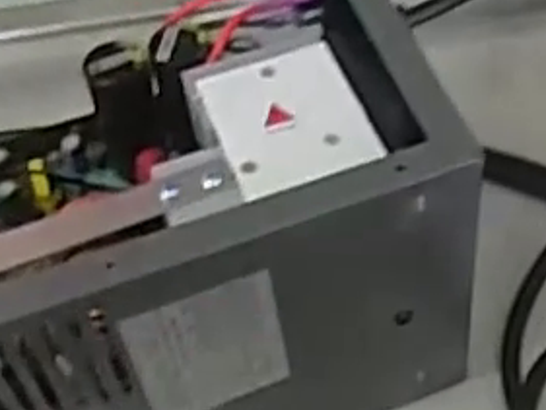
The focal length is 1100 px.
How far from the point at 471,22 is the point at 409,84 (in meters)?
0.259

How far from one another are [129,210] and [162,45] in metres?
0.083

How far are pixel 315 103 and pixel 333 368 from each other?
119 millimetres

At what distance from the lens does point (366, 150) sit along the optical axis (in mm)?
387

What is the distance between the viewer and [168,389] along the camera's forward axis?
40.7 cm

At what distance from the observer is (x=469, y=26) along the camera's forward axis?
0.630 meters

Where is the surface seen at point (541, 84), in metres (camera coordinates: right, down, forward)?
(0.149, -0.067, 0.598)

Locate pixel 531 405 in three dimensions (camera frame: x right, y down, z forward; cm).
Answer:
(11.1, 8.6, 46.6)

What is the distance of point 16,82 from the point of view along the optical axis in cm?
65.6

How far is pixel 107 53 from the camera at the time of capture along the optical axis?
43.8cm

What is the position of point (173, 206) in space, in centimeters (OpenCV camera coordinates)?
(-3.3, 0.1, 38.1)

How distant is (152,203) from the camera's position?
1.270 ft

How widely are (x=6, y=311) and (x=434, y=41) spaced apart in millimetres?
348

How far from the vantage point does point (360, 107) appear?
0.398m

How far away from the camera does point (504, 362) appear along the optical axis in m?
0.484

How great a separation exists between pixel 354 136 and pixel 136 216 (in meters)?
0.081

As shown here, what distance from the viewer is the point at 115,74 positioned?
434 millimetres
